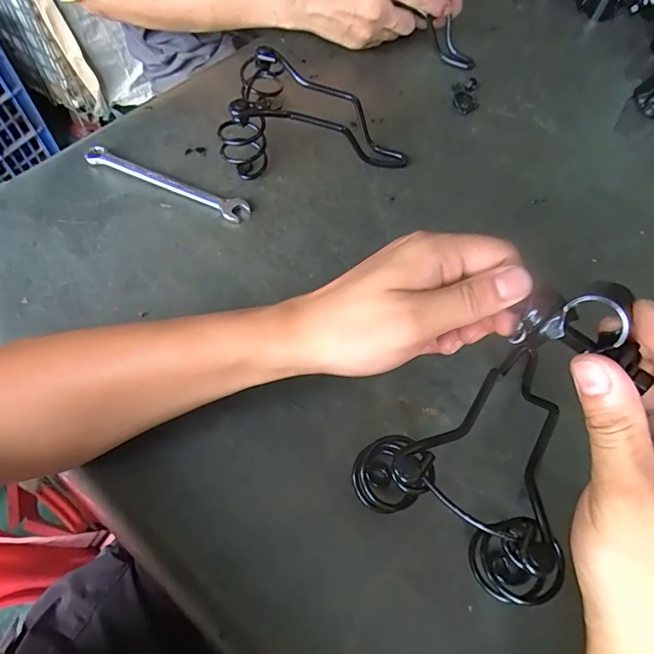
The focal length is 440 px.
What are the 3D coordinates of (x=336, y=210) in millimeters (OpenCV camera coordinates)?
(9, -113, 426)

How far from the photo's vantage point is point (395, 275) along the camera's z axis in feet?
0.72

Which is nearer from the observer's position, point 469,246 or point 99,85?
point 469,246

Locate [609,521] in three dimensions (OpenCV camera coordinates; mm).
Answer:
(115, 79, 180)

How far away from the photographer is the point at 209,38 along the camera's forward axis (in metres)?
0.61

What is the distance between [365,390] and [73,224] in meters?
0.30

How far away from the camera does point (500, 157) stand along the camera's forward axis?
1.536ft

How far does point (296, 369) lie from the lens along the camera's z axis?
0.824 ft

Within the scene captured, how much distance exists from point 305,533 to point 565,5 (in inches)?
29.45

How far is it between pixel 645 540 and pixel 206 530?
0.794ft

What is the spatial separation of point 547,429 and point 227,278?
10.74 inches

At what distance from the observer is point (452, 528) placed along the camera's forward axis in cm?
29.6

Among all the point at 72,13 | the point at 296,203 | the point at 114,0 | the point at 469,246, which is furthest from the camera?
the point at 72,13

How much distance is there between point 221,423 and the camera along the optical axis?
322 mm

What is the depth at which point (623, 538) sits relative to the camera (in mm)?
176

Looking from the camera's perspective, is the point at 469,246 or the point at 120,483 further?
the point at 120,483

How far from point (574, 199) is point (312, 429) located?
0.35m

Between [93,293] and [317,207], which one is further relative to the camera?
[317,207]

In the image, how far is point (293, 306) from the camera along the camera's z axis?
0.26 m

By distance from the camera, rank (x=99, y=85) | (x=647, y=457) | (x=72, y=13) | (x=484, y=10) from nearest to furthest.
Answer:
1. (x=647, y=457)
2. (x=484, y=10)
3. (x=72, y=13)
4. (x=99, y=85)

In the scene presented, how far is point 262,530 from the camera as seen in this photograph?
0.978ft

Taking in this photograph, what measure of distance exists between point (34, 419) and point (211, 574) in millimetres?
145

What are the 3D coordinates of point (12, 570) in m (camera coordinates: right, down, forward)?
(-0.429, 0.332, 0.603)
